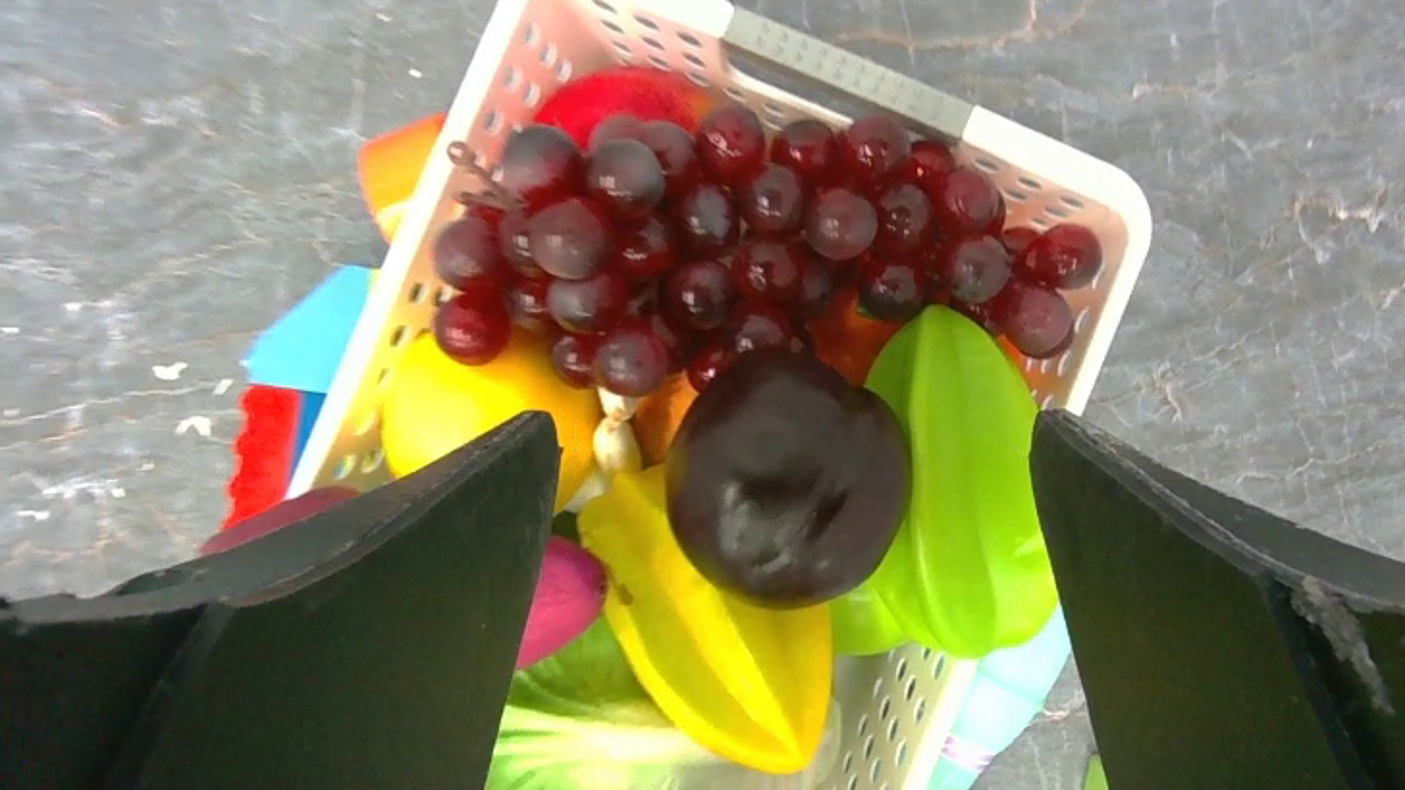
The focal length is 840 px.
- Ignore everything else; how wide is the dark round fruit located at (473,318)?
- The dark round fruit located at (473,318): about 21 mm.
- Please identify which of the basket located at (592,14) and the dark round fruit located at (473,318) is nearest the camera.
- The dark round fruit, by the look of it.
